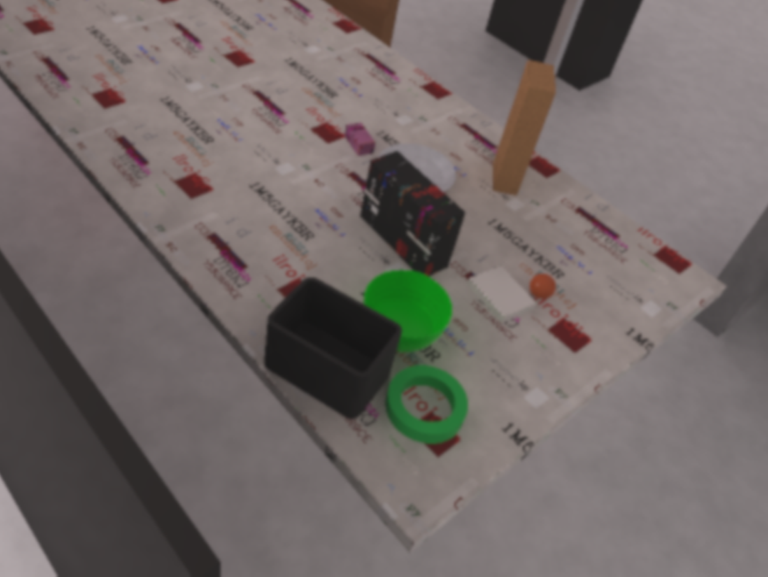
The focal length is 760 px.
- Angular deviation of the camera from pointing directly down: 43°
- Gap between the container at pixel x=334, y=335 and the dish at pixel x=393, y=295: 0.012 meters
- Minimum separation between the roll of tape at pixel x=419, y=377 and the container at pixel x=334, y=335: 0.011 meters
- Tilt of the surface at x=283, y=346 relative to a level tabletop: 90°
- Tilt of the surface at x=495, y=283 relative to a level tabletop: 0°
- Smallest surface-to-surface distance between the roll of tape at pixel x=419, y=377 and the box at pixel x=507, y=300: 0.159 meters
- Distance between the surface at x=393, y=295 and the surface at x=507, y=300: 0.184 meters
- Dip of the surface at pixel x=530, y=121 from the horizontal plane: 90°
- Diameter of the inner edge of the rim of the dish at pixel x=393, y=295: 0.130 meters
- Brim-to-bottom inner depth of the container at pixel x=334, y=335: 0.092 meters
